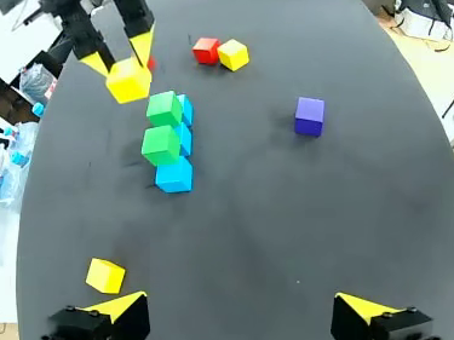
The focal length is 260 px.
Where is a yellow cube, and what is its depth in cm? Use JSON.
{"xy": [234, 53], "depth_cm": 29.7}
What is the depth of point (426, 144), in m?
0.246
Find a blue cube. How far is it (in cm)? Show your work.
Position in the image: (172, 177)
Edges: (154, 176), (193, 173)
Size in pixels = √((193 − 154)² + (176 − 173)²) = 39 px
Physical size ≈ 4.2 cm
Distance = focal length × physical size / size in pixels = 260 × 4.2 / 39 = 28.0 cm
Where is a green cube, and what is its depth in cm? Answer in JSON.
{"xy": [161, 140], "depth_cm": 23.7}
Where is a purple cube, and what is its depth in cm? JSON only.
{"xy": [309, 116], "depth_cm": 25.0}
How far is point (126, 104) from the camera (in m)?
0.348
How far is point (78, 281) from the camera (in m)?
0.276
